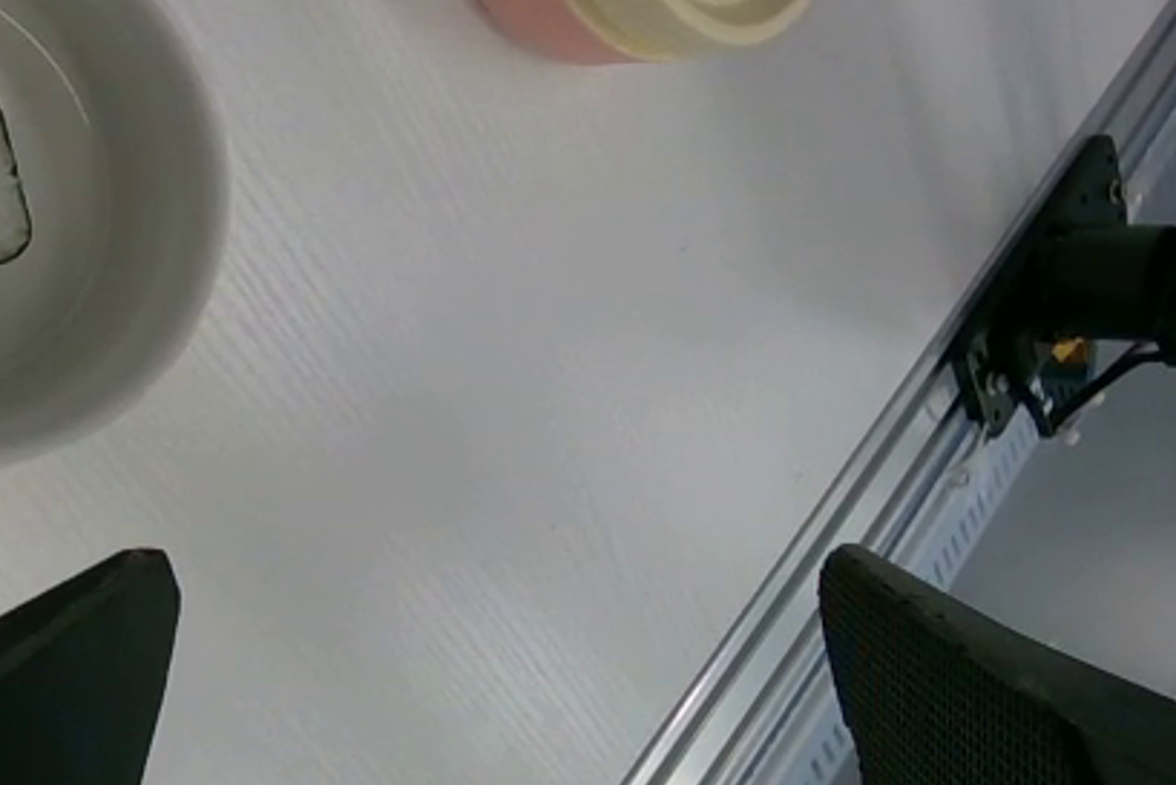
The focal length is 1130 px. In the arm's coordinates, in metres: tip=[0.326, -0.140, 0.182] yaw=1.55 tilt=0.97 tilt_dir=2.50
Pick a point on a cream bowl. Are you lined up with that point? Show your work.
Cream bowl: at (93, 15)
Spot straight below the gripper: (53, 443)
Error right in the picture ≈ -0.003 m
Error up in the picture ≈ 0.094 m
Picture right, in the arm's axes = (cos(yaw), sin(yaw)) = (cos(1.55), sin(1.55)) = (0.021, 1.000)
Picture up, in the arm's axes = (-sin(yaw), cos(yaw)) = (-1.000, 0.021)
Move = error right · picture right + error up · picture up = -0.003 · (0.021, 1.000) + 0.094 · (-1.000, 0.021) = (-0.094, -0.001) m
New position = tip + move = (0.326, -0.140) + (-0.094, -0.001) = (0.232, -0.141) m
Length of the move = √((-0.094)² + (-0.001)²) = 0.094 m
Lined up (within 0.02 m)? 0.094 ≥ 0.02, so no
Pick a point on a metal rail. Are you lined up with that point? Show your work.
Metal rail: at (743, 668)
Spot straight below the gripper: (53, 443)
Error right in the picture ≈ 0.299 m
Error up in the picture ≈ -0.130 m
Picture right, in the arm's axes = (cos(yaw), sin(yaw)) = (cos(1.55), sin(1.55)) = (0.021, 1.000)
Picture up, in the arm's axes = (-sin(yaw), cos(yaw)) = (-1.000, 0.021)
Move = error right · picture right + error up · picture up = 0.299 · (0.021, 1.000) + (-0.130) · (-1.000, 0.021) = (0.136, 0.296) m
New position = tip + move = (0.326, -0.140) + (0.136, 0.296) = (0.462, 0.156) m
Length of the move = √(0.136² + 0.296²) = 0.326 m
Lined up (within 0.02 m)? 0.326 ≥ 0.02, so no
